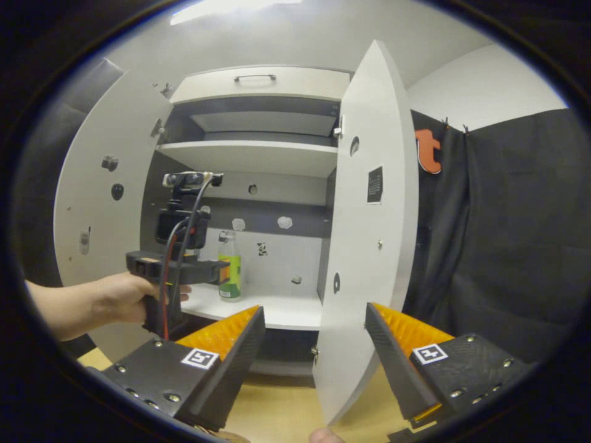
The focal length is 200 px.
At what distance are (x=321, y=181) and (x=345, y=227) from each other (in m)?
0.41

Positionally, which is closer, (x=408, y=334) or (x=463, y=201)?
(x=408, y=334)

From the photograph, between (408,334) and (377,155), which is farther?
(377,155)

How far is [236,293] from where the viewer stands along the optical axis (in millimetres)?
524

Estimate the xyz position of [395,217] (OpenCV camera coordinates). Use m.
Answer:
(0.087, -0.004, 0.156)

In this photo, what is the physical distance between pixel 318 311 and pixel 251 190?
49.7 cm

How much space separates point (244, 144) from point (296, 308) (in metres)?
0.51

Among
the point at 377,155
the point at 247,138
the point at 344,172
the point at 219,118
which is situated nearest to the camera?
the point at 377,155

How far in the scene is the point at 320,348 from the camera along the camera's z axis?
366 mm

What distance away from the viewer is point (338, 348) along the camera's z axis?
9.76 inches

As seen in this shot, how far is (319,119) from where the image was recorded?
0.54 metres

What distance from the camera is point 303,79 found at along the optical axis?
0.39 m

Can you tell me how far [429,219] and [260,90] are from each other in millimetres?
906

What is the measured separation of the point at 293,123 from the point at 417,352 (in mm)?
700

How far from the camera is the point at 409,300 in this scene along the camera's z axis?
79.4cm

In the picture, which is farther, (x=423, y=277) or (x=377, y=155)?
(x=423, y=277)

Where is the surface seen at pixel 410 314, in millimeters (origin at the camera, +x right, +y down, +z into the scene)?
(597, 558, 799)

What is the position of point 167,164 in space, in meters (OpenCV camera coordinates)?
(-0.383, -0.192, 0.476)

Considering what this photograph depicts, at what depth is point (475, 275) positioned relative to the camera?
667 millimetres

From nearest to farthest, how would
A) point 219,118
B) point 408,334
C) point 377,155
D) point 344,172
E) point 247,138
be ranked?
1. point 408,334
2. point 377,155
3. point 344,172
4. point 219,118
5. point 247,138

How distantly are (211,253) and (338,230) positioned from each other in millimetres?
517

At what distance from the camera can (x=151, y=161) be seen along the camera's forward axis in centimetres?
39.0

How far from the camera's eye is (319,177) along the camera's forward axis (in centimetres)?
67.0
